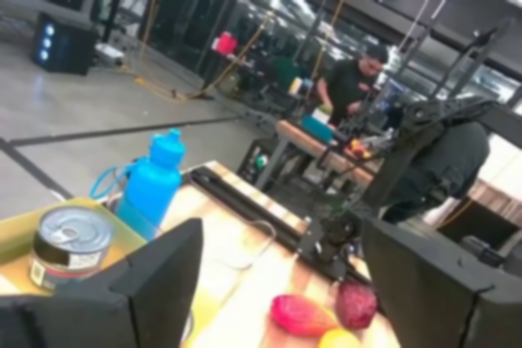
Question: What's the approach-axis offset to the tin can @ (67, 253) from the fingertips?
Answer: 8.1 inches

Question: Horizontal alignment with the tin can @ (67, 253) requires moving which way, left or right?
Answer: left

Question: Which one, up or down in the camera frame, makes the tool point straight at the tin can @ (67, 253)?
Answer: down

